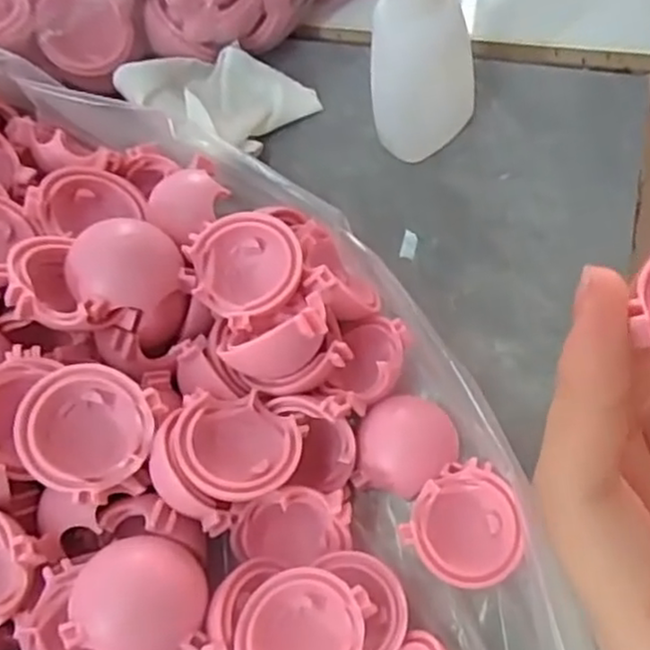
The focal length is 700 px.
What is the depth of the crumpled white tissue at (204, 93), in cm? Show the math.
Edges: (113, 79), (322, 108)
True span ≈ 7.2 cm
Span in the image = sqrt((322 - 113)^2 + (108 - 79)^2) = 211 px
Depth = focal length * true span / span in the image = 700 * 7.2 / 211 = 23.9 cm
